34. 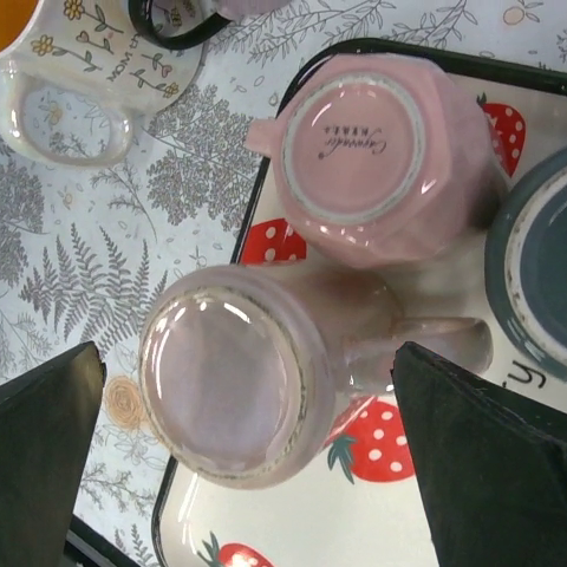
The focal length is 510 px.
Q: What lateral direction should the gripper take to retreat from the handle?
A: right
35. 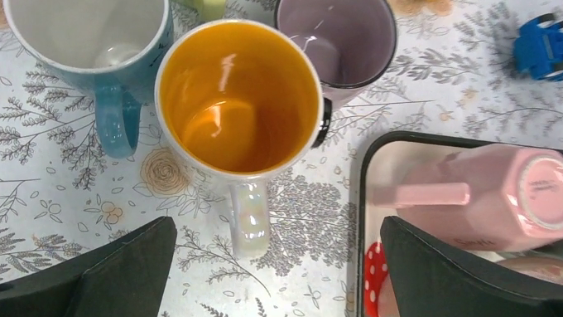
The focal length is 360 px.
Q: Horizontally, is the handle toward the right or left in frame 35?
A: left
